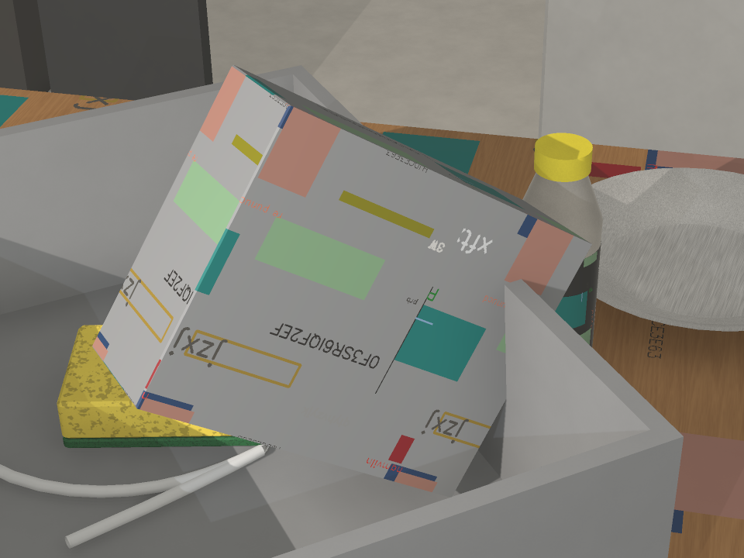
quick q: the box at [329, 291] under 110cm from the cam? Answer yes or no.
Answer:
yes
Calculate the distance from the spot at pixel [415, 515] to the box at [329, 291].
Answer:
Around 12.6cm.
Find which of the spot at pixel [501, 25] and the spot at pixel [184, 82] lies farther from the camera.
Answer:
I think the spot at pixel [501, 25].
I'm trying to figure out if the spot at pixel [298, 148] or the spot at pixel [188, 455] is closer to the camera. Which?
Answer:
Pretty sure it's the spot at pixel [298, 148].
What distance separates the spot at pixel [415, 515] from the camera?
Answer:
Somewhere near 55.4cm.
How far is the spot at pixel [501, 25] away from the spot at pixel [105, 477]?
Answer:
It's about 222.8cm.
